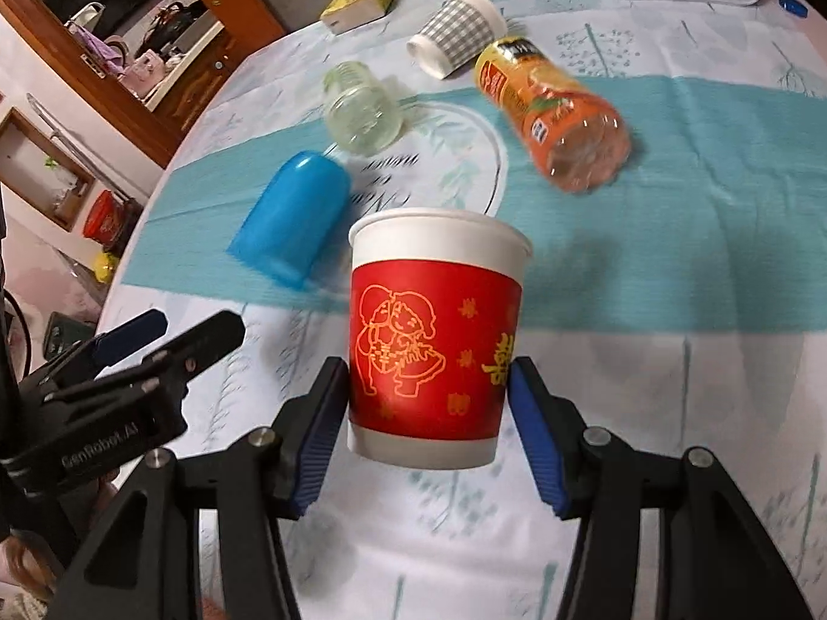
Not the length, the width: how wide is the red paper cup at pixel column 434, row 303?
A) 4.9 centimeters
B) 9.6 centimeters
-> A
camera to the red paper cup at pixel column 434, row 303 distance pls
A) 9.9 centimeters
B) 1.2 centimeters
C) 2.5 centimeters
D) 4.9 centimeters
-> A
